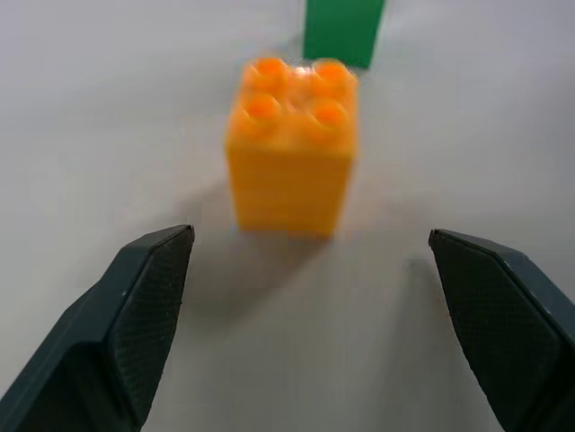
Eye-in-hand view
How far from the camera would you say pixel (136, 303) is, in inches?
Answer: 2.5 in
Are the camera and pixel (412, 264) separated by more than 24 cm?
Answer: no
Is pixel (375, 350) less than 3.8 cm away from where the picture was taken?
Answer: no
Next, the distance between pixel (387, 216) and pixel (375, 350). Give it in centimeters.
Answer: 3.9 cm
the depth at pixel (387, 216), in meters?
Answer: 0.107 m
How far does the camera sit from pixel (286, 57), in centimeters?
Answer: 15.4 cm
